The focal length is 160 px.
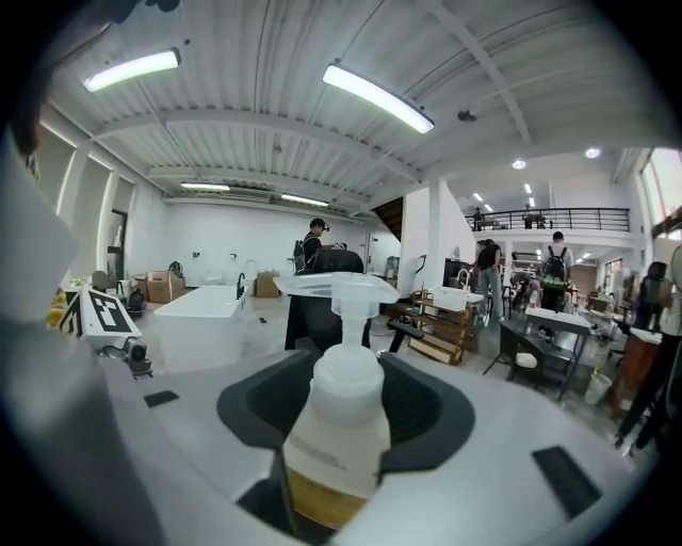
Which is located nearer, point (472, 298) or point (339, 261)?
point (339, 261)

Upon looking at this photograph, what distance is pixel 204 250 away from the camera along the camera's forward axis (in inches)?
152.74

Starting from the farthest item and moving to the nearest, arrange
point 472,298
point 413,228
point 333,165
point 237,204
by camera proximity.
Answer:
point 237,204, point 413,228, point 333,165, point 472,298

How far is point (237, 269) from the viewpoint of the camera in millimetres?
4366

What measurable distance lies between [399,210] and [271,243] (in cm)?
388.5

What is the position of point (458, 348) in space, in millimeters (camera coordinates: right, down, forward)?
(1361, 877, 1580)

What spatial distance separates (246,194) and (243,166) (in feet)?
4.077

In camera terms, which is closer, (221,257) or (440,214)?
(440,214)

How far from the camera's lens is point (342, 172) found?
9.889 feet

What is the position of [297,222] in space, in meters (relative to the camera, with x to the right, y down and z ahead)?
(-1.490, -1.676, 4.945)

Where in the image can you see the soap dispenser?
(344, 411)

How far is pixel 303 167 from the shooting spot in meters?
2.898

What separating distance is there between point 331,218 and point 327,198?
1.145 m

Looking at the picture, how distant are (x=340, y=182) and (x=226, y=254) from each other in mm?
3838

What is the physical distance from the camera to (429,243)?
8.065 ft

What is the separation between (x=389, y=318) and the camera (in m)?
3.250

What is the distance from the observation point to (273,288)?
4551 millimetres

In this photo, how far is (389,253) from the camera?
20.322 ft
